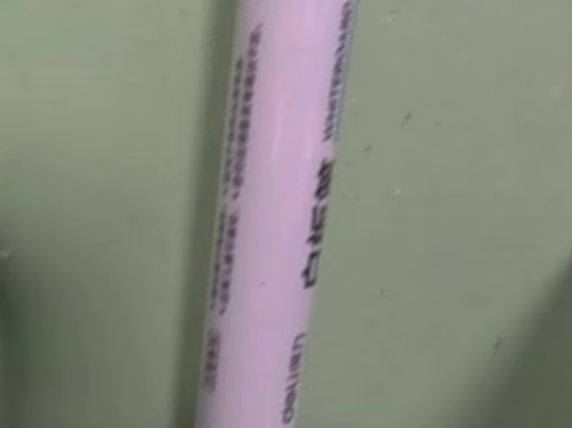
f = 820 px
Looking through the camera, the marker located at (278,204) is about 112 mm away.
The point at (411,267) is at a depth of 129 mm.
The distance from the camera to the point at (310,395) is 132 mm.
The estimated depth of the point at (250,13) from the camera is 110 mm.
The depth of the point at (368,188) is 127 mm.
